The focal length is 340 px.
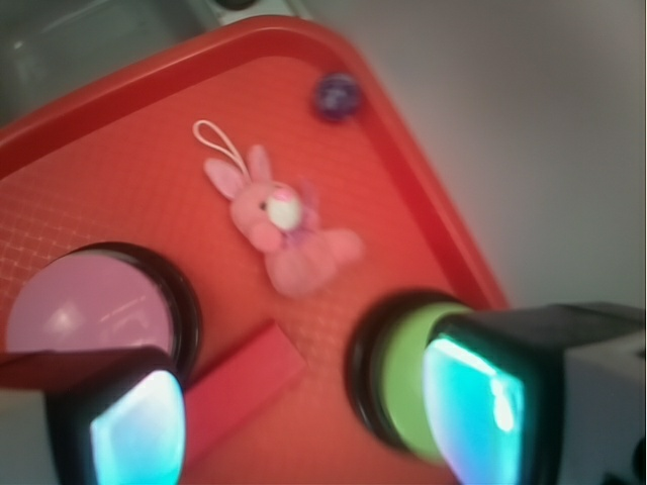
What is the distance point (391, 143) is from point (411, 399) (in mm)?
133

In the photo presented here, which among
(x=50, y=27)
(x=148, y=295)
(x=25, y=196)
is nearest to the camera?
(x=148, y=295)

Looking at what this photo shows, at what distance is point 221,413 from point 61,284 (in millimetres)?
90

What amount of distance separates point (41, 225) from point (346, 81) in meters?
0.178

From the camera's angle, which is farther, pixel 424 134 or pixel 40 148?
pixel 424 134

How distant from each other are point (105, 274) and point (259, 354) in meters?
0.076

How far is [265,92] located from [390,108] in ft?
0.239

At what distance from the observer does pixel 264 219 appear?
152 millimetres

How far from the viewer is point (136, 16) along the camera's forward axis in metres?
0.202

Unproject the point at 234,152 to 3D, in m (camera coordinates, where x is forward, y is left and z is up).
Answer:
(0.179, 0.040, 0.052)

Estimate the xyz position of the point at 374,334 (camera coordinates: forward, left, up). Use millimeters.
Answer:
(167, -34, -44)

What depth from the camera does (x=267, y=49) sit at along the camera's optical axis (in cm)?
19.1

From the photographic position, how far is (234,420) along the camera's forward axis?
0.501ft

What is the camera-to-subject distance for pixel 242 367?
0.156m

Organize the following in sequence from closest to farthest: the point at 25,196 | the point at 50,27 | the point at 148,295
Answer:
1. the point at 148,295
2. the point at 25,196
3. the point at 50,27

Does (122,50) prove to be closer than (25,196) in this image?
No

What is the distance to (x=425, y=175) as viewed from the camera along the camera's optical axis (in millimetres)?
185

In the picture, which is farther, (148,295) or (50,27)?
(50,27)

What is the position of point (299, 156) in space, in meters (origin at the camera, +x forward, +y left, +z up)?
(0.190, 0.004, 0.052)

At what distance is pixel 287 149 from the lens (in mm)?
189

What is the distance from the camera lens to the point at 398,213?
195 millimetres

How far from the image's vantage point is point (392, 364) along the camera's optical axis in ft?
0.491

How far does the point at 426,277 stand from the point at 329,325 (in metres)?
0.064
